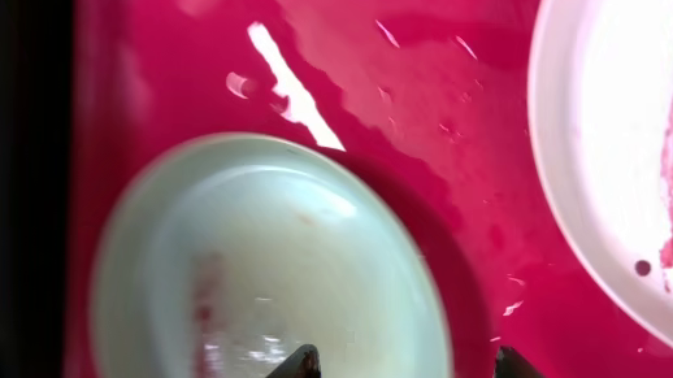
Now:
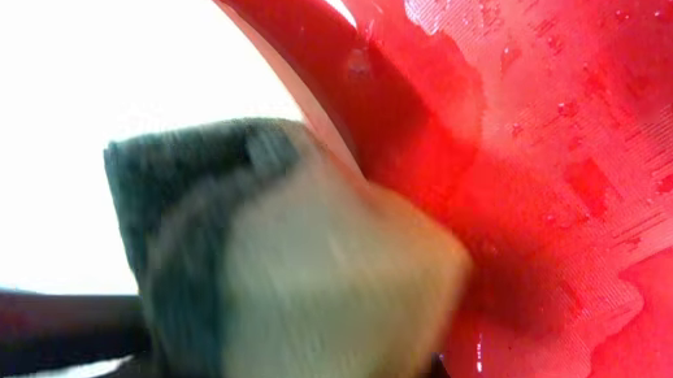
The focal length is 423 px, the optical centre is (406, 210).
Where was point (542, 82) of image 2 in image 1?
[477, 194]
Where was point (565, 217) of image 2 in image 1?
[486, 252]
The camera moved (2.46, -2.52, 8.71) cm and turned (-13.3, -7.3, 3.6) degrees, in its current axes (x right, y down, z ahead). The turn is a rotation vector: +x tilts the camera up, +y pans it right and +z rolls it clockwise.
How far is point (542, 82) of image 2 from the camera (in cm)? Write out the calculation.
Same point in image 1: (477, 194)
Lens distortion: small
Without the rotation = (477, 194) rotated by (13.3, 7.3, -3.6) degrees = (534, 84)
Disparity in x = 534 − 542 = -8 px, too small to triangulate
Depth ≈ 6.8 cm
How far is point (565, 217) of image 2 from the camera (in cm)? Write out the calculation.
Same point in image 1: (486, 252)
Lens distortion: small
Without the rotation = (486, 252) rotated by (13.3, 7.3, -3.6) degrees = (544, 146)
Disparity in y = 146 − 217 = -71 px
Pixels from centre = 146 − 210 = -64 px
Depth = (focal length × move down − pixels from centre × move ahead) / disparity = (423 × (-2.52) − (-64) × 8.71) / (-71) = (-1065.96 − (-557.44)) / (-71) = -508.52 / (-71) = 7.2 cm
